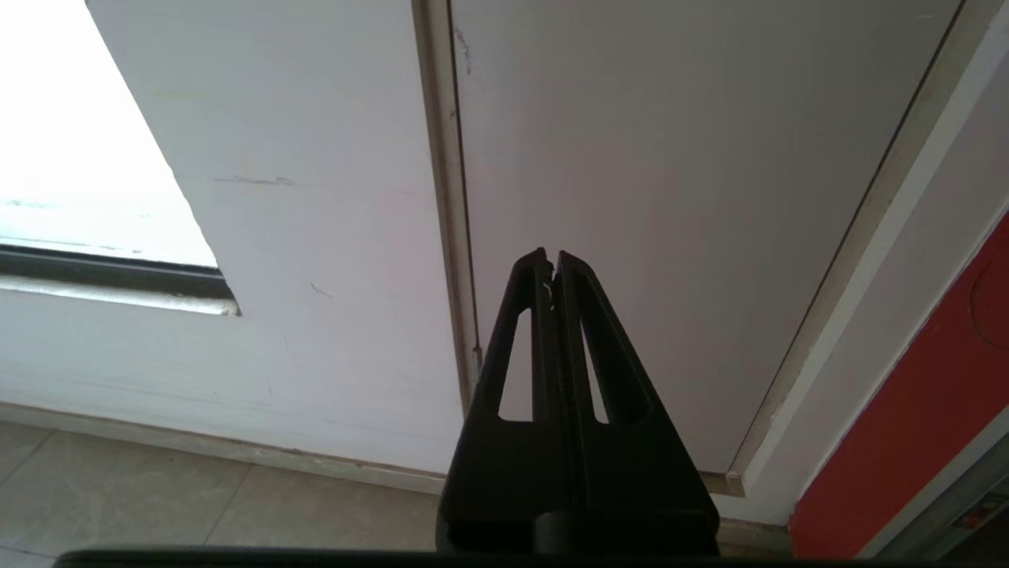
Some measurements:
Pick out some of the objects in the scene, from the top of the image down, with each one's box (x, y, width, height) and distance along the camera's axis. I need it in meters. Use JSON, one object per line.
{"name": "window", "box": [0, 0, 218, 274], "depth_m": 0.878}
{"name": "white door", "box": [453, 0, 504, 473], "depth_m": 0.619}
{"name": "red panel", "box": [790, 216, 219, 342], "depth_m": 0.603}

